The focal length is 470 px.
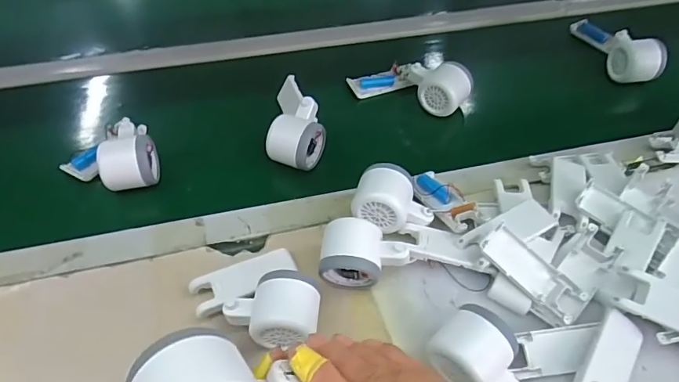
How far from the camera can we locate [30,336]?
42.7 cm

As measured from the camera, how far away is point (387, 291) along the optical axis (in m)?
0.466

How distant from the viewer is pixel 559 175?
519mm

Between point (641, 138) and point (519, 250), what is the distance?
10.24 inches

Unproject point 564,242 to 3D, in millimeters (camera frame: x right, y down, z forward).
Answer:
(228, 52, 481)

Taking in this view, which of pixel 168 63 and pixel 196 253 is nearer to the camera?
pixel 196 253

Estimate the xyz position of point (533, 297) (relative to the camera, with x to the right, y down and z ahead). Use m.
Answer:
(0.179, 0.098, 0.436)

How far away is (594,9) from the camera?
2.497 ft

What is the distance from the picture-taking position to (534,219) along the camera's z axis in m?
0.478

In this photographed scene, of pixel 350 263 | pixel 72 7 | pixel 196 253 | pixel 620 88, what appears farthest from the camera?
pixel 72 7

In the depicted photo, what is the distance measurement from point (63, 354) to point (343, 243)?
0.267 meters

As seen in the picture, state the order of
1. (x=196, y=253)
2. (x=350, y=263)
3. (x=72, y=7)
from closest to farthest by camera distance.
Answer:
(x=350, y=263) < (x=196, y=253) < (x=72, y=7)

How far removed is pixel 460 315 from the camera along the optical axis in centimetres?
40.3

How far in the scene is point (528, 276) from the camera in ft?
1.460

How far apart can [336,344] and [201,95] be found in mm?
543

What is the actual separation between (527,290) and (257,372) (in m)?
0.283

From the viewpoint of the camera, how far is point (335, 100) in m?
0.664

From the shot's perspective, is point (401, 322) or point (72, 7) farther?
point (72, 7)

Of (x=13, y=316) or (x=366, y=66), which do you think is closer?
(x=13, y=316)

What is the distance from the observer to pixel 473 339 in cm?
38.3

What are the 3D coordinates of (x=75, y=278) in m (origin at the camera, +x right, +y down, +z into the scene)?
(-0.261, 0.086, 0.468)

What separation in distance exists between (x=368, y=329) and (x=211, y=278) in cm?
15.9

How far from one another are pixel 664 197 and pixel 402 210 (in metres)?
0.281
